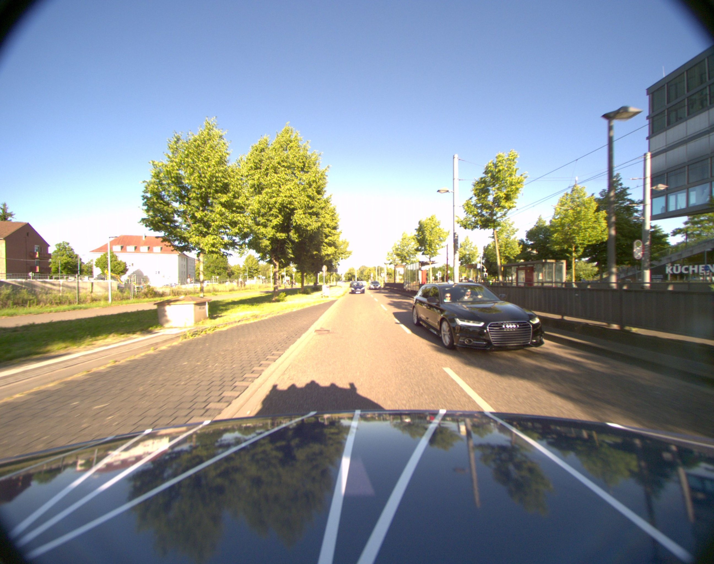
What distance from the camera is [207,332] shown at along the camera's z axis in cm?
747

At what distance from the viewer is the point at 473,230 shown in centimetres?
1077

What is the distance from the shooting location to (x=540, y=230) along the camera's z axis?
38822mm

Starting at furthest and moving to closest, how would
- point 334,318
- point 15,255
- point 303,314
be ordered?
point 15,255, point 303,314, point 334,318

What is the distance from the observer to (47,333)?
7.93 metres

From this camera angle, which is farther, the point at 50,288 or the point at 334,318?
the point at 50,288

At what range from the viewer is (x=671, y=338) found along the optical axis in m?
4.15

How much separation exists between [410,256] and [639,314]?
81.0ft

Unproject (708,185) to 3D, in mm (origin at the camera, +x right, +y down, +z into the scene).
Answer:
(42205, -12006, 30245)

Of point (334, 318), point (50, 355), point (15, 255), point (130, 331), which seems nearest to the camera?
point (50, 355)

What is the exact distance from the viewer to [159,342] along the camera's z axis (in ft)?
20.8

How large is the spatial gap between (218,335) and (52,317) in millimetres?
10959

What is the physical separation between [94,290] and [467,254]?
135 ft

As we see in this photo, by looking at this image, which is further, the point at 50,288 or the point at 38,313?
the point at 50,288

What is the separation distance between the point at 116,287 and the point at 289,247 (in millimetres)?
13430

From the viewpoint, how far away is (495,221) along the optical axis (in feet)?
33.1

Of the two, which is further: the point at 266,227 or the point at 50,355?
the point at 266,227

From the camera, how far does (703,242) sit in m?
30.5

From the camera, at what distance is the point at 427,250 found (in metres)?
19.6

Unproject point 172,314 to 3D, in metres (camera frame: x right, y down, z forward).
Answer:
(-5.70, 0.91, 7.69)

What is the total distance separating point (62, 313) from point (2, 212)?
7702cm

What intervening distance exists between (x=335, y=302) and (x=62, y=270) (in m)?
99.4

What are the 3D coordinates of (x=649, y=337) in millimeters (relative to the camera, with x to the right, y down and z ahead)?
(5192, 943, 4466)
